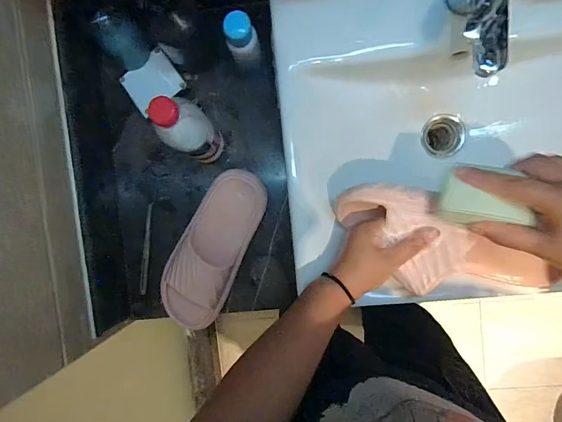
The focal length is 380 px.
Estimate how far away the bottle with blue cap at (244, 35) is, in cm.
54.0
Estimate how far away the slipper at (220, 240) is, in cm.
60.3
